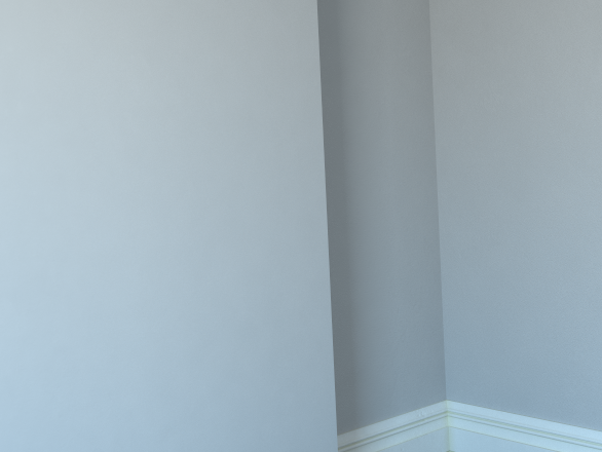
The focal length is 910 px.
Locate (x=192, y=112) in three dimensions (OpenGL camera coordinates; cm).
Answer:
(-33, 35, -282)

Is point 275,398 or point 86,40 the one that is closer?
point 86,40

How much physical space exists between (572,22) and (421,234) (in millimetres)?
1100

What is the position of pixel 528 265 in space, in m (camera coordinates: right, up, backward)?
(0.92, -0.16, -3.66)

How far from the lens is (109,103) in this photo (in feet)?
8.65

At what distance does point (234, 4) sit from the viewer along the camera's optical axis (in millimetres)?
2915

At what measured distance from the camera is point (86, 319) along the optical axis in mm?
2608

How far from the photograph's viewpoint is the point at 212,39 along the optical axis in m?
2.86

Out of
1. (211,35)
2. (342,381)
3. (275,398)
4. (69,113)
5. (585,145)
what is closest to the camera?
(69,113)

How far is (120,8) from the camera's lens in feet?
8.70

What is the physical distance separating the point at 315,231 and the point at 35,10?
119cm

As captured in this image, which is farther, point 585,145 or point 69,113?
point 585,145

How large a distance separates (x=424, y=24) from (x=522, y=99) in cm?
60

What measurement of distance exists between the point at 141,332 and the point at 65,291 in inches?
10.8

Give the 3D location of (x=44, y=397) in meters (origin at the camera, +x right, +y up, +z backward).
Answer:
(-0.69, -0.46, -2.53)

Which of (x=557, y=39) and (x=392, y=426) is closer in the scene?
(x=557, y=39)

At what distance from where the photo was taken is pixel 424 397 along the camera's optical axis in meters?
3.96

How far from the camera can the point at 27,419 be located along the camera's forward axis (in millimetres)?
2505

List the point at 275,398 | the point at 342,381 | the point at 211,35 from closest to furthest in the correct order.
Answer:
1. the point at 211,35
2. the point at 275,398
3. the point at 342,381

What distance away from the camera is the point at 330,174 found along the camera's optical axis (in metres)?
3.58

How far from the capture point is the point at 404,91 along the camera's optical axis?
3.84 m

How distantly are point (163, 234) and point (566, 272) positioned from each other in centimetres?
164

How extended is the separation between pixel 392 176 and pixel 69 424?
5.80ft
